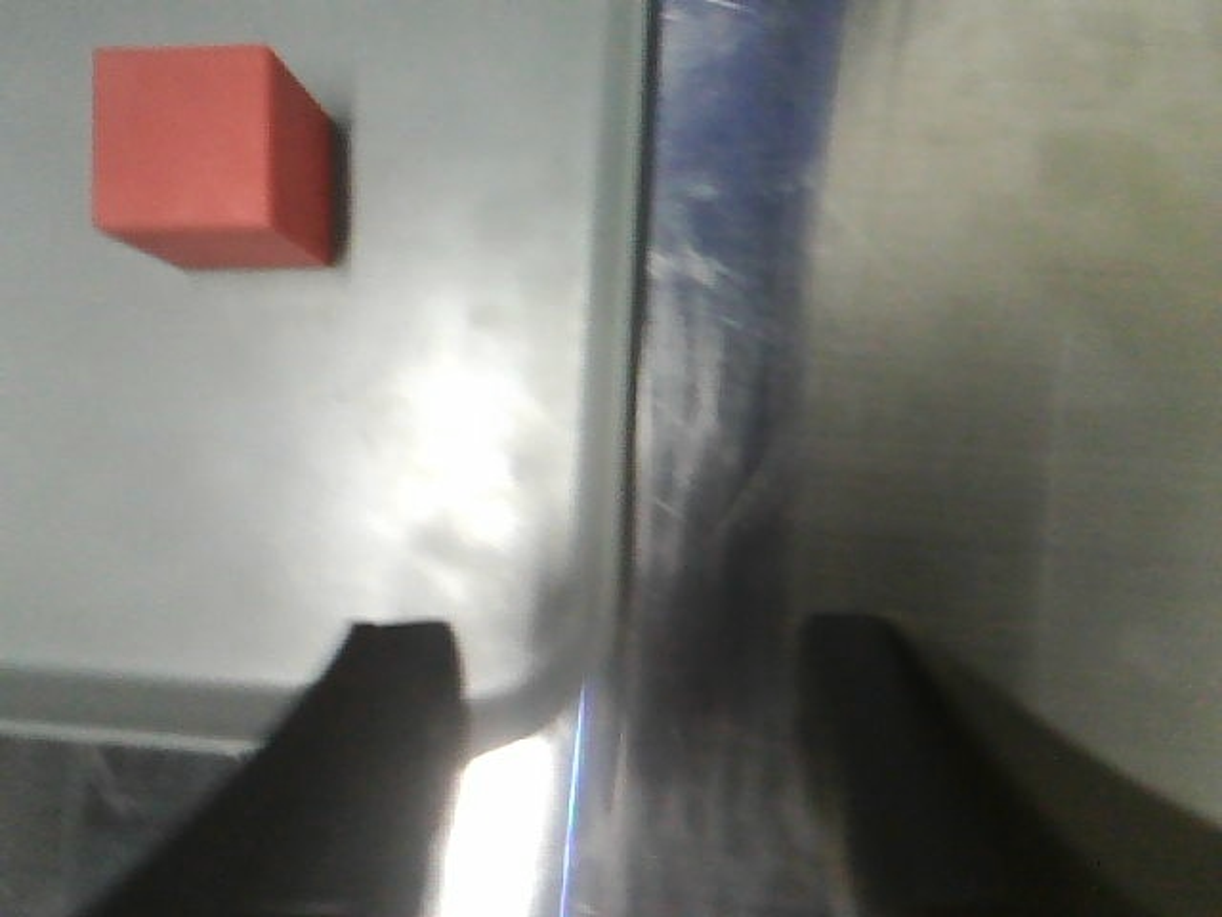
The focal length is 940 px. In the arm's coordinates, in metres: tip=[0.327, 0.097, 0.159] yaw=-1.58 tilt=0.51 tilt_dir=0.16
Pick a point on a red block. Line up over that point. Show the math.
Red block: at (210, 138)
Spot straight below the gripper: (642, 615)
Error right in the picture ≈ -0.086 m
Error up in the picture ≈ 0.095 m
Picture right, in the arm's axes = (cos(yaw), sin(yaw)) = (cos(-1.58), sin(-1.58)) = (-0.009, -1.000)
Picture up, in the arm's axes = (-sin(yaw), cos(yaw)) = (1.000, -0.009)
Move = error right × picture right + error up × picture up = -0.086 × (-0.009, -1.000) + 0.095 × (1.000, -0.009) = (0.096, 0.085) m
Target = tip + move = (0.327, 0.097) + (0.096, 0.085) = (0.423, 0.182) m
Length of the move = √(0.096² + 0.085²) = 0.128 m
Lined up before the move (within 0.02 m)? 0.128 ≥ 0.02, so no
